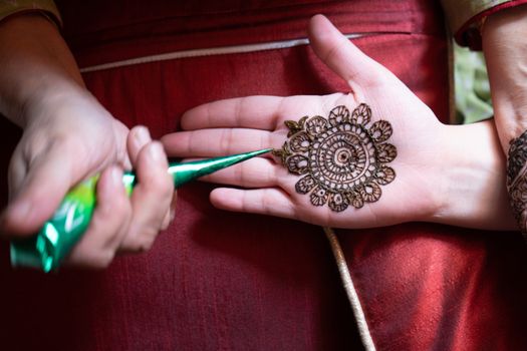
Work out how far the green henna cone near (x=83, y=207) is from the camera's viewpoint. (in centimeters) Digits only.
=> 45.0
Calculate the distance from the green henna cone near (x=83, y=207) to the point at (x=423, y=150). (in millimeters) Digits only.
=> 253
